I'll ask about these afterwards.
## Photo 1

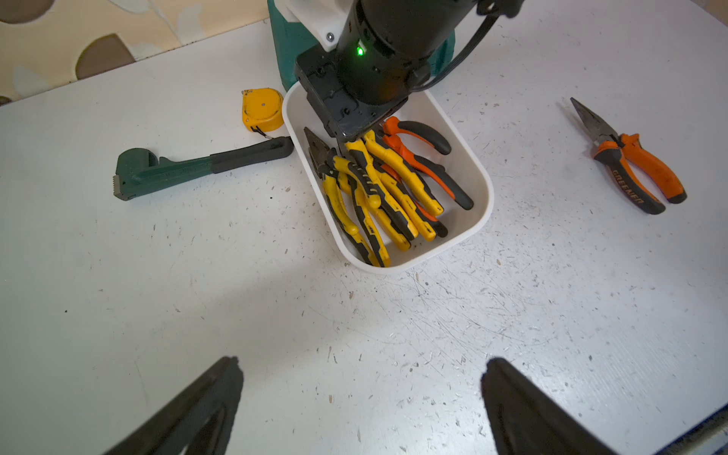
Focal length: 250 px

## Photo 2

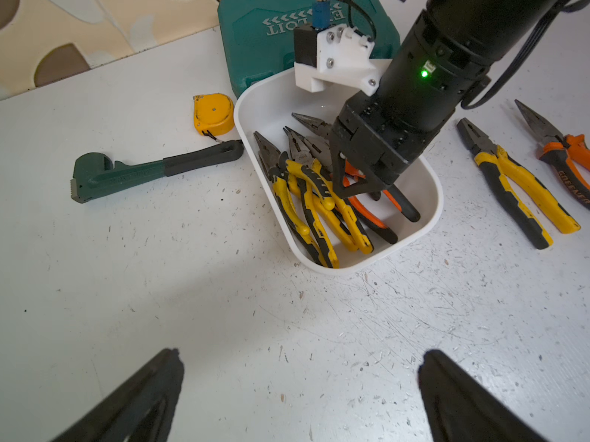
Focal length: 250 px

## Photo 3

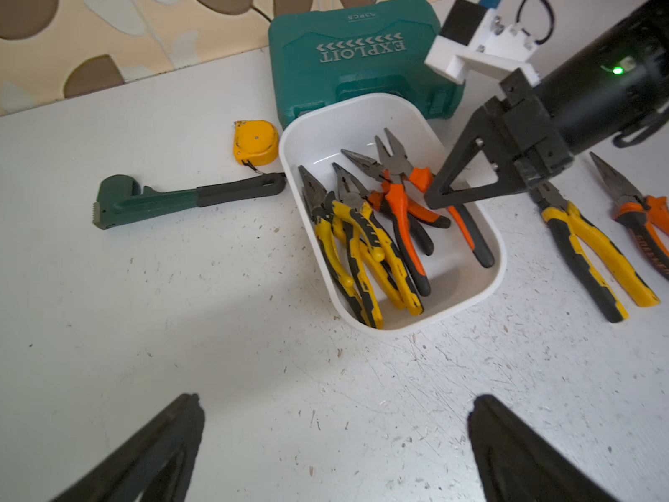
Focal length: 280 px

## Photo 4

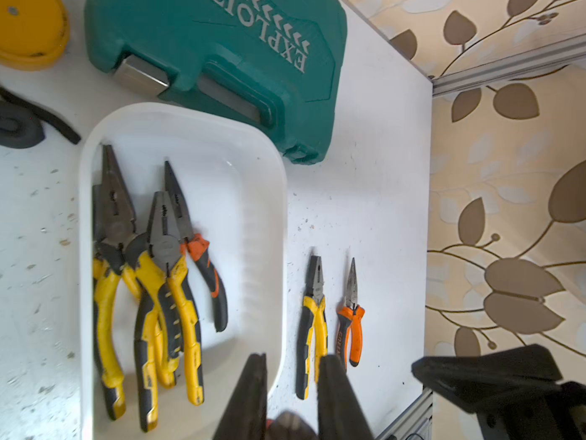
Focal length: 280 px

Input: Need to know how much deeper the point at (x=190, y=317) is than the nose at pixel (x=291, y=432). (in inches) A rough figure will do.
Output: 7 inches.
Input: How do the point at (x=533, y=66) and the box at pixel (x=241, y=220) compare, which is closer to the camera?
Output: The box at pixel (x=241, y=220).
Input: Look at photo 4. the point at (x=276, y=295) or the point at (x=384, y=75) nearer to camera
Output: The point at (x=276, y=295).
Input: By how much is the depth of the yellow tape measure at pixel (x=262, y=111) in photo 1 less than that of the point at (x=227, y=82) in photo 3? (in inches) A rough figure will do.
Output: 3 inches.
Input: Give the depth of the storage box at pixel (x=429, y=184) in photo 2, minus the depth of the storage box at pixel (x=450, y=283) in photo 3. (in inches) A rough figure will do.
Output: -2 inches.
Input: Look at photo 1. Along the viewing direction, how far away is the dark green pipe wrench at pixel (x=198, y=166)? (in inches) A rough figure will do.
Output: 13 inches.
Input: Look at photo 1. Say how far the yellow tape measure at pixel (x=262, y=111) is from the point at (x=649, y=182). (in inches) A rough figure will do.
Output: 20 inches.
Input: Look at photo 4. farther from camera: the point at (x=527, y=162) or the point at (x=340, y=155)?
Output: The point at (x=527, y=162).
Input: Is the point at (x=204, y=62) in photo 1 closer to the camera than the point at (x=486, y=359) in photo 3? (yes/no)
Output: No.
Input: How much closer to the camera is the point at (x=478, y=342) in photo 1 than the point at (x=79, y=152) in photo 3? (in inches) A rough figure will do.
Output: 5 inches.
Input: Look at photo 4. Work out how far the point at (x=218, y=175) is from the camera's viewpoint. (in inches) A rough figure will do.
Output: 11 inches.
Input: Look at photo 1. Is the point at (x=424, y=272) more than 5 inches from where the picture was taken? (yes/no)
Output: Yes.
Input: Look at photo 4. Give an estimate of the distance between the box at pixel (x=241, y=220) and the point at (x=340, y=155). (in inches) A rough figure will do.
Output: 8 inches.
